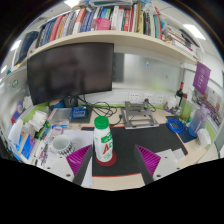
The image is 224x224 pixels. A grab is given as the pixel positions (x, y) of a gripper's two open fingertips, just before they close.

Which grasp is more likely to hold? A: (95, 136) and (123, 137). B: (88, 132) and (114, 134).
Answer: B

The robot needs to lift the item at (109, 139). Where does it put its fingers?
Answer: [[90, 132], [113, 130]]

